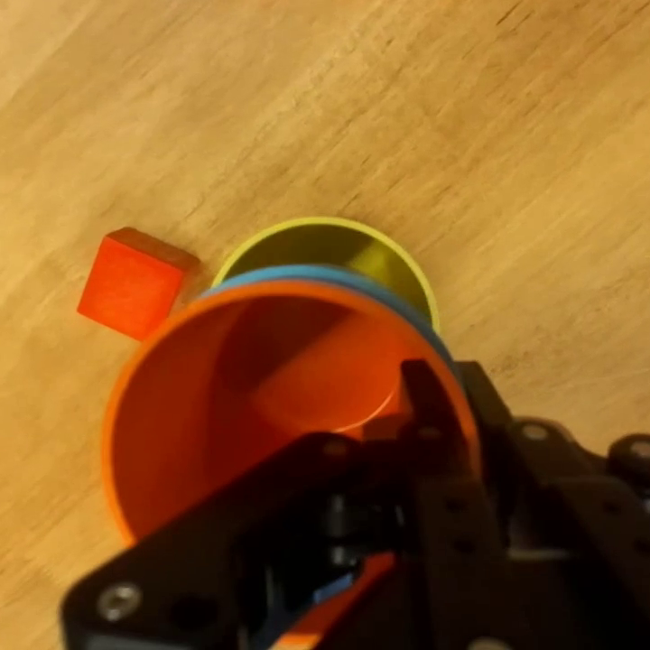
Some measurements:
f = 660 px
Q: Ignoring left and right, is the yellow cup located at (314, 240) up or down from the orange-red round plastic cup located at (270, 366) in the picture?
a) up b) down
A: a
Q: Quick check: is the red-orange block located at (142, 267) more than 0.9 inches wide?
a) No b) Yes
A: b
Q: The red-orange block located at (142, 267) is the target. Which way does the yellow cup located at (314, 240) have to move in the image to reach it, right or left?
a) left b) right
A: a
Q: Up or down in the image: which way must the orange-red round plastic cup located at (270, 366) move to reach the red-orange block located at (142, 267)?
a) down b) up
A: b
Q: To get to the orange-red round plastic cup located at (270, 366) in this view, which way must the red-orange block located at (142, 267) slide, left or right?
a) left b) right
A: b
